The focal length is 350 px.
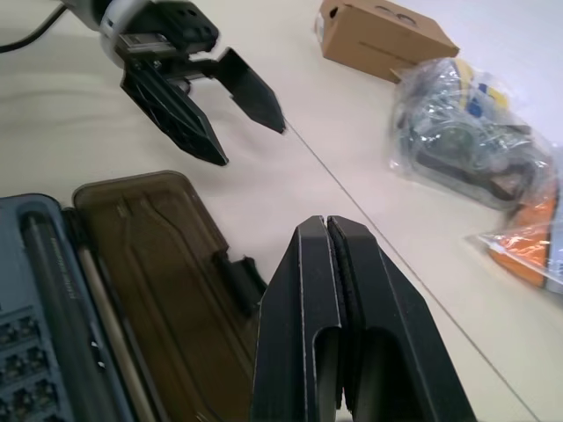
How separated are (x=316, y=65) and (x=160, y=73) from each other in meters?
0.379

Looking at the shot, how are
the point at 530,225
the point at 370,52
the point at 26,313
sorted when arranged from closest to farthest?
the point at 26,313, the point at 530,225, the point at 370,52

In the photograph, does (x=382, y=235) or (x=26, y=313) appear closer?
(x=26, y=313)

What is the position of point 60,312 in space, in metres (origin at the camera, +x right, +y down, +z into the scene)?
(-0.114, 0.054, 0.178)

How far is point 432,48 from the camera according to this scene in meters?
0.532

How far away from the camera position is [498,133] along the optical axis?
1.302ft

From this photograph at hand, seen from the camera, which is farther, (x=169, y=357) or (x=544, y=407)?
(x=544, y=407)

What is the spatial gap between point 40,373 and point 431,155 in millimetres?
406

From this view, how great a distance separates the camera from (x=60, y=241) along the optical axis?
203mm

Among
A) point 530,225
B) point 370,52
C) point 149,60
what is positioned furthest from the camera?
point 370,52

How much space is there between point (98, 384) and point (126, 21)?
0.682 ft

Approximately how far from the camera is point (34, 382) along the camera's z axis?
157 millimetres

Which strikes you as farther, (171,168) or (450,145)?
(450,145)

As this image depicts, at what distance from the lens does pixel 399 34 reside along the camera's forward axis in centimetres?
52.3

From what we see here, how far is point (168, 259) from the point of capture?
0.754 feet

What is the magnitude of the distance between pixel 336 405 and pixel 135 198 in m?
0.225

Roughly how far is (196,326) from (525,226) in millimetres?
345

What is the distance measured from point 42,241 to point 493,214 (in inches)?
18.12

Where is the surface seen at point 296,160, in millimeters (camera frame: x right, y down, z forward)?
(19, -52, 370)

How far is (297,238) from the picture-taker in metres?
0.078

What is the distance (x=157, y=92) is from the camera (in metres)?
0.214

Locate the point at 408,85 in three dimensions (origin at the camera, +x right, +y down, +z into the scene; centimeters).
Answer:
(18.8, -18.0, 50.5)

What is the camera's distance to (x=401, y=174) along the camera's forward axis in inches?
16.65
